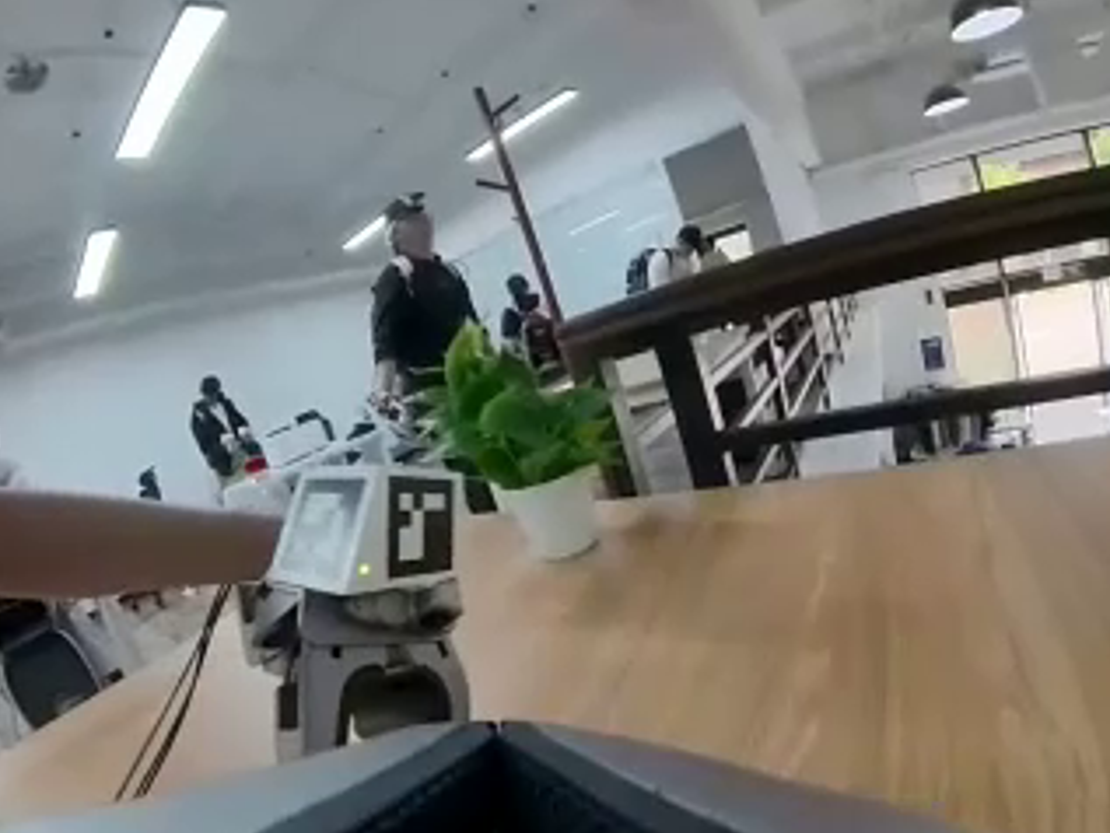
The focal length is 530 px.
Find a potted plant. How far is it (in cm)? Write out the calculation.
Location: (533, 439)
Edges: (460, 341), (594, 503)
Size in pixels = sqrt((594 - 460)**2 + (503 - 341)**2) = 210 px
Physical size ~ 24.6 cm
Depth = focal length * physical size / size in pixels = 530 * 24.6 / 210 = 62.1 cm
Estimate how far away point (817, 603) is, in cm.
37.4
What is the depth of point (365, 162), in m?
5.70
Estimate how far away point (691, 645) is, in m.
0.39
